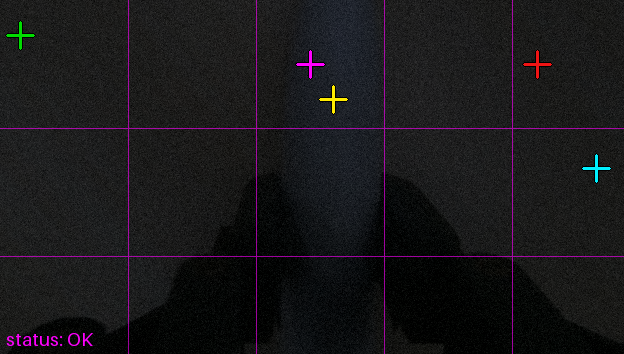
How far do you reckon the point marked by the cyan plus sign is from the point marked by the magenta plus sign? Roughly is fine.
12 centimetres.
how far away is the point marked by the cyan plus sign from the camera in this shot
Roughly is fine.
14 centimetres.
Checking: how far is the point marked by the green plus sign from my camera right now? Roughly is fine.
12 centimetres.
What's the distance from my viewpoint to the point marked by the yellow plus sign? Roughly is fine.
9 centimetres.
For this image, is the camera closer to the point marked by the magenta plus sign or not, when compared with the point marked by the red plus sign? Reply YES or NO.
YES.
